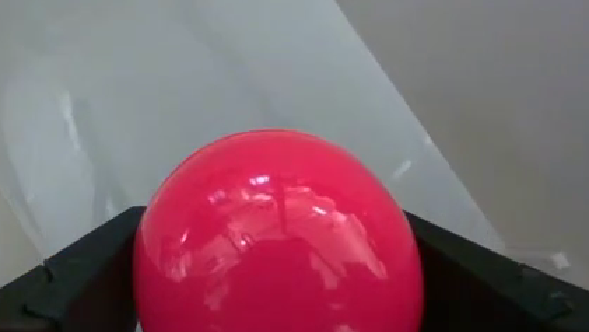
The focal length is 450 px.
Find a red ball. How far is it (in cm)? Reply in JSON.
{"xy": [279, 290], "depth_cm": 7.3}
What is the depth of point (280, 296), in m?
0.07
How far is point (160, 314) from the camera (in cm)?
7.7
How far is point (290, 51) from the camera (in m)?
0.15
